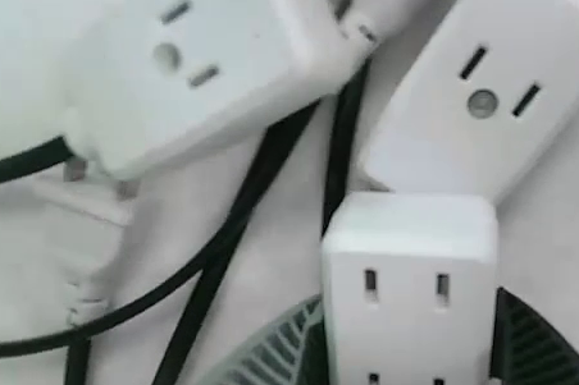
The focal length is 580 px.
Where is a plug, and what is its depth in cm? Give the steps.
Location: (511, 60)
Endpoints: (423, 52), (549, 142)
Size in pixels = √((549 − 423)² + (142 − 52)²) = 155 px
Physical size ≈ 2.8 cm
Distance from the camera = focal length × physical size ÷ size in pixels = 580 × 2.8 ÷ 155 = 10.5 cm
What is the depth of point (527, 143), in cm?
10.7
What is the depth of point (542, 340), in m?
0.107
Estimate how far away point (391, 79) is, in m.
0.117
